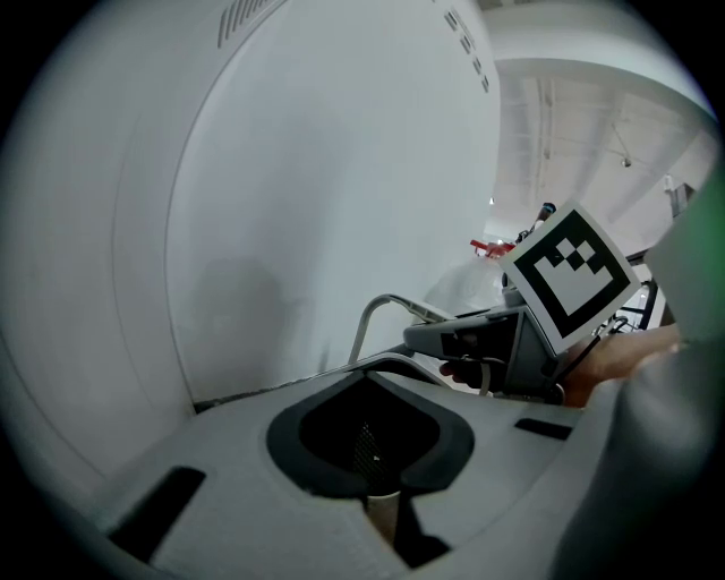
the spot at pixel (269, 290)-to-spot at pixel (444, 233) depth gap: 12.1 inches.
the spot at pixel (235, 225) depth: 6.6 inches.
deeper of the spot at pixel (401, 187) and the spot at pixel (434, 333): The spot at pixel (401, 187).
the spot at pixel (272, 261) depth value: 8.5 inches.
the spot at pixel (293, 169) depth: 7.4 inches.
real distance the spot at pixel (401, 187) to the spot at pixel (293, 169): 9.1 inches.
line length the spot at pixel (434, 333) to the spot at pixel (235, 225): 9.5 inches.
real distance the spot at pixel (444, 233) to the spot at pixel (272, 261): 21.0 inches.
